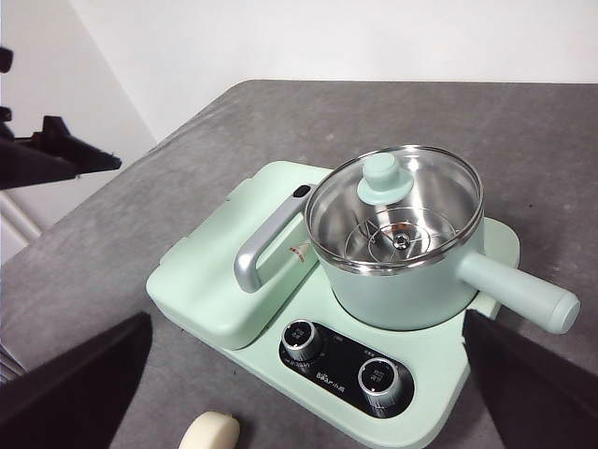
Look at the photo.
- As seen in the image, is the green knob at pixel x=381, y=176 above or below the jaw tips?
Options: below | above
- above
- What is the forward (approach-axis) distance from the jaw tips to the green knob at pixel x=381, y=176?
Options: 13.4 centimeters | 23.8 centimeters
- 23.8 centimeters
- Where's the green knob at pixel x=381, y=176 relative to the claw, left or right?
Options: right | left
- right
